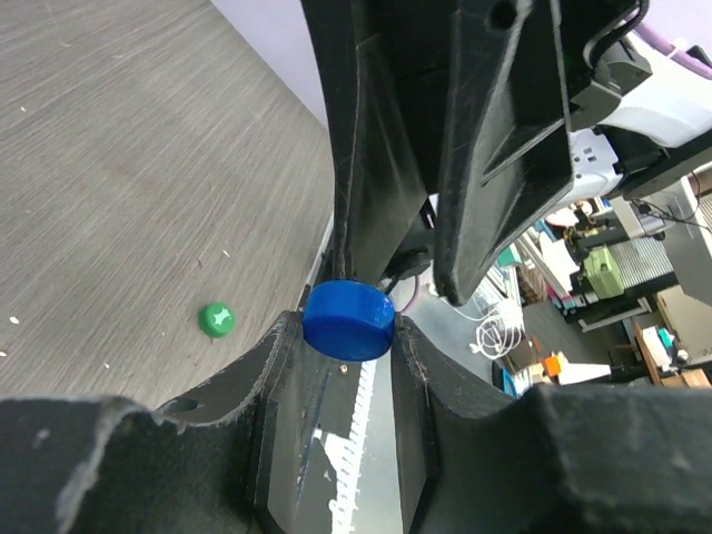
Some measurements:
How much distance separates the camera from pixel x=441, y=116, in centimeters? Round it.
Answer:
~17 centimeters
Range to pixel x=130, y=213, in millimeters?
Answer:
~368 millimeters
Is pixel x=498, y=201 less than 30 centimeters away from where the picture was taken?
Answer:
Yes
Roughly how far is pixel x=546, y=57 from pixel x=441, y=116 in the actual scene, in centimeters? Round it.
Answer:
~4 centimeters
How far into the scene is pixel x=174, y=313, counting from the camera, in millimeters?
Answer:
~358 millimeters
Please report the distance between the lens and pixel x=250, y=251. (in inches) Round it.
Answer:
~18 inches
